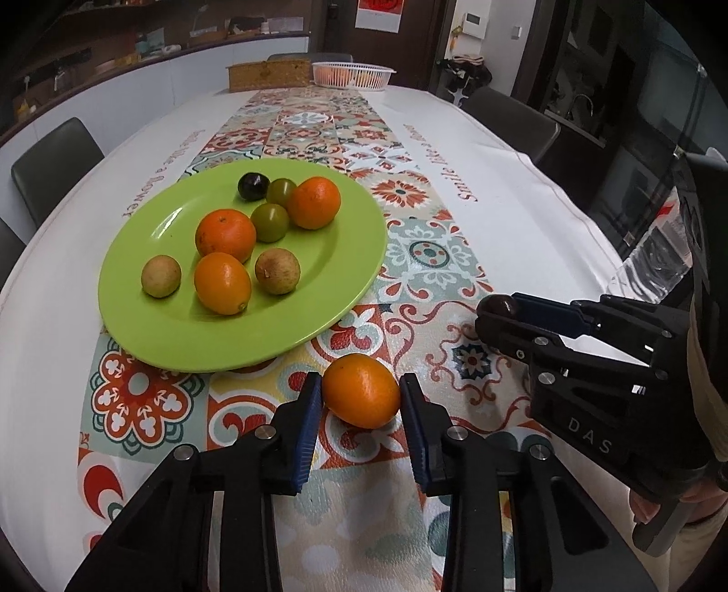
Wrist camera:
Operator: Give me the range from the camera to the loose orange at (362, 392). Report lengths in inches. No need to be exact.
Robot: 4 in
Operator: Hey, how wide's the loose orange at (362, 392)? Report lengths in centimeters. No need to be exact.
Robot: 3 cm
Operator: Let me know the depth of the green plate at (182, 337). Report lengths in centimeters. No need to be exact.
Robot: 13 cm
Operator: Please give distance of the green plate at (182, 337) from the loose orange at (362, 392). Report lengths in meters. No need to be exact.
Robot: 0.10 m
